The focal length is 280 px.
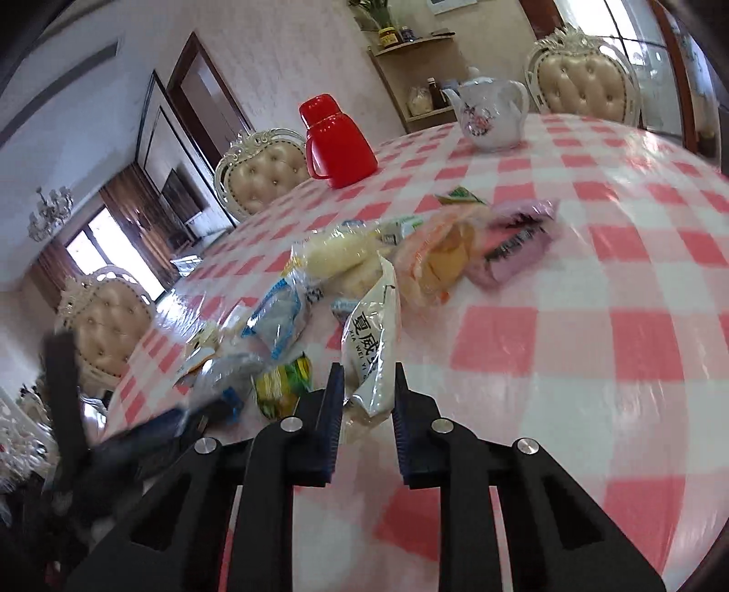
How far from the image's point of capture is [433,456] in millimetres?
70

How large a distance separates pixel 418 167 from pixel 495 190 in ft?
0.802

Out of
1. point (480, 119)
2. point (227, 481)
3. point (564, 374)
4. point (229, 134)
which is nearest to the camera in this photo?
point (227, 481)

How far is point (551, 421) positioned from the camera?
117 millimetres

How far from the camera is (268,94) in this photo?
4.069 ft

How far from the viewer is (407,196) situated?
420mm

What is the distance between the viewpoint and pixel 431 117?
106.5 centimetres

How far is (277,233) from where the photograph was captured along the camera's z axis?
0.574 metres

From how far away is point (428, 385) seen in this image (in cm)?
17.1

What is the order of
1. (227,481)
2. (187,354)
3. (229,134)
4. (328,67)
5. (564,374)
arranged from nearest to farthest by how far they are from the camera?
(227,481) < (564,374) < (187,354) < (328,67) < (229,134)

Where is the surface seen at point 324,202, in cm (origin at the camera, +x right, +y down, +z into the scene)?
(-9.2, -22.5, 59.3)

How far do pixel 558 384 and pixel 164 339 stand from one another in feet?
1.967

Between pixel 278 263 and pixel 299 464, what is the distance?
1.327 feet

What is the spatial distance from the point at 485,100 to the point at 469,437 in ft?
1.726

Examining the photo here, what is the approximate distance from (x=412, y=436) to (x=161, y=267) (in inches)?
209.30

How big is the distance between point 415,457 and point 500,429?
8.7 cm

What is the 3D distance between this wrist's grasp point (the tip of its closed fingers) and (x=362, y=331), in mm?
23

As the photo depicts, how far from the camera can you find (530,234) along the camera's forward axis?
0.635ft

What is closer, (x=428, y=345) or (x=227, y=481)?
(x=227, y=481)

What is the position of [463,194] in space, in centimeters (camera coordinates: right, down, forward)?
(10.7, -12.0, 28.0)

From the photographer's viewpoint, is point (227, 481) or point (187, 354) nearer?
point (227, 481)

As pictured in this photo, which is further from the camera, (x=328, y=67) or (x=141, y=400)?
(x=328, y=67)

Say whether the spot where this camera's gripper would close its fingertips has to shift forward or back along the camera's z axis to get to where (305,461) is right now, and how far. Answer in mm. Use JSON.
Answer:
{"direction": "back", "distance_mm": 61}

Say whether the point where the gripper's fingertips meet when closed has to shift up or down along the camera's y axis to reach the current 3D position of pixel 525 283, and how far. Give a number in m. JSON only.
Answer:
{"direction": "up", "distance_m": 0.052}

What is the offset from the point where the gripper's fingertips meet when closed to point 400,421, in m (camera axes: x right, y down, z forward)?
(0.010, 0.002, -0.043)

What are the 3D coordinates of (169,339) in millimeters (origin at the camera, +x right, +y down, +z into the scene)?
(-374, 68, 436)

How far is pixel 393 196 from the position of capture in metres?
0.445
